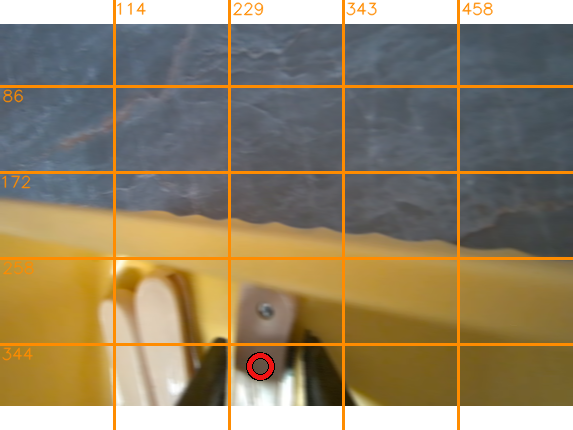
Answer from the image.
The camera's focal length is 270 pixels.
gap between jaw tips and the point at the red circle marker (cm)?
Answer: 0.8cm
